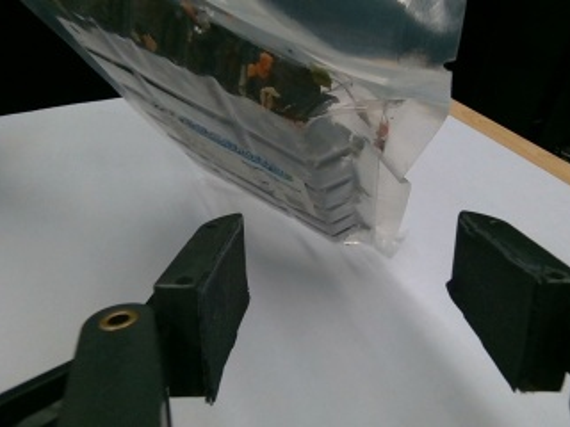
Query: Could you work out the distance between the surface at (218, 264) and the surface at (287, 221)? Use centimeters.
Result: 24.0cm
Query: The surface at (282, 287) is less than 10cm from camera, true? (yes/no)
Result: No
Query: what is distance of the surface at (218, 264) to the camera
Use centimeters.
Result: 7.8cm
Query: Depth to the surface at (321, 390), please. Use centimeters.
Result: 21.1cm
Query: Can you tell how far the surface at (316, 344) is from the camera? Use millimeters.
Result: 232mm
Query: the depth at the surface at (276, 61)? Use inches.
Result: 5.3in
